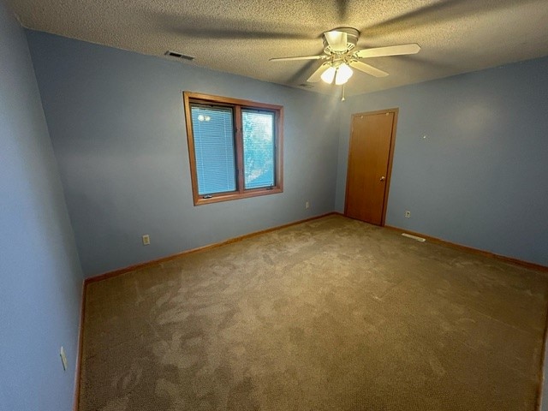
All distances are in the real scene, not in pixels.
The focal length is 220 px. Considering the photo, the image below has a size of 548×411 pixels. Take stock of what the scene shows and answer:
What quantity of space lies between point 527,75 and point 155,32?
3.89m

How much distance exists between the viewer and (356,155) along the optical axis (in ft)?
13.9

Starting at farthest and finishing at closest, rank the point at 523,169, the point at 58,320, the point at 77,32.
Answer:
the point at 523,169, the point at 77,32, the point at 58,320

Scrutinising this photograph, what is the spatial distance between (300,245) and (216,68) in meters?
2.60

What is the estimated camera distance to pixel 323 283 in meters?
2.36

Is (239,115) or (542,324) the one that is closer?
(542,324)

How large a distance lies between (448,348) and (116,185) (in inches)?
130

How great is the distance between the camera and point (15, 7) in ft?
5.09

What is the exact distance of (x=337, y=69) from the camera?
6.89 ft

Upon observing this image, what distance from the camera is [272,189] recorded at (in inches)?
148

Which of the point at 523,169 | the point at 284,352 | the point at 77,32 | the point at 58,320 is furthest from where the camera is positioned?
the point at 523,169

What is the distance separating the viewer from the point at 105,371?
1451 mm

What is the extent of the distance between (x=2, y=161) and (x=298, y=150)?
344 cm

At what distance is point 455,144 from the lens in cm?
309

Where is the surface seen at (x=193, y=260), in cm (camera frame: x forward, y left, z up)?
(286, 104, -71)

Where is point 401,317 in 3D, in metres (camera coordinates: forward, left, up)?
(1.89, -1.08, -0.95)

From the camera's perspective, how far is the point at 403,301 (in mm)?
2084

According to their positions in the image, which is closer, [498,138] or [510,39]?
[510,39]

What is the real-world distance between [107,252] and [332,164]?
12.7 feet

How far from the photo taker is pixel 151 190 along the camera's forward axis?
264 centimetres

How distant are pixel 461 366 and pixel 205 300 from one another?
2.01 meters

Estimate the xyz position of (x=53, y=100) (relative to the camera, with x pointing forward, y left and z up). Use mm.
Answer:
(2002, 1976, 940)

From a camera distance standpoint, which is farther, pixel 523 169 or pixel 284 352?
pixel 523 169
